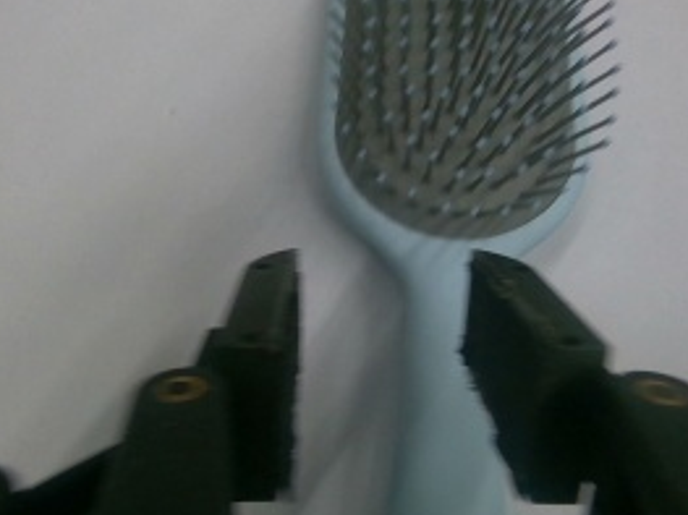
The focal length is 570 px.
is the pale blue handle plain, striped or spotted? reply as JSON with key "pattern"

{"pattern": "plain"}

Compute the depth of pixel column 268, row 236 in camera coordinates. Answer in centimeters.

Approximately 16.0 centimeters.

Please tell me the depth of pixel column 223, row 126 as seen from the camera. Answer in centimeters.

Approximately 17.1 centimeters.

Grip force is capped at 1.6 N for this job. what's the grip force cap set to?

The grip force cap is 1.6 N.

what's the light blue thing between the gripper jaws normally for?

It's normally used for brushing and detangling hair.

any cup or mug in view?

No, none in view.

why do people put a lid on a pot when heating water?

A lid keeps heat and steam in, so the water boils sooner.

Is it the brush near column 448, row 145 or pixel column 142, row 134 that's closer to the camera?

The brush near column 448, row 145.

